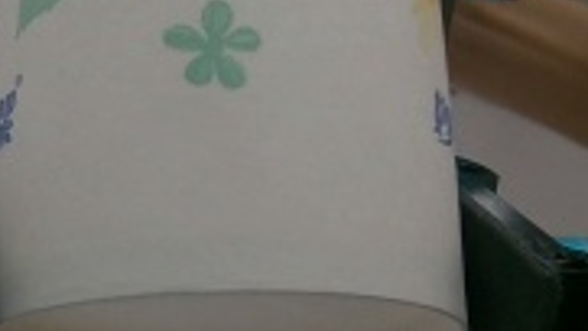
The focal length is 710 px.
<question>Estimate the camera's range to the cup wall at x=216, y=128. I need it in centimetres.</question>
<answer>6.9 cm.</answer>
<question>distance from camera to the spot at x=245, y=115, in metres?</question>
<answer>0.070 m.</answer>
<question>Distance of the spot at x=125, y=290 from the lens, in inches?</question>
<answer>2.6 in.</answer>
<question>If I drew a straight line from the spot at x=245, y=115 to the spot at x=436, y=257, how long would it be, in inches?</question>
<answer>1.0 in.</answer>
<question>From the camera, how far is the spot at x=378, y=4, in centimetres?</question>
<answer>7.9 cm.</answer>
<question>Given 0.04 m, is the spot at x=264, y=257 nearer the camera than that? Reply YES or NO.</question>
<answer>NO.</answer>
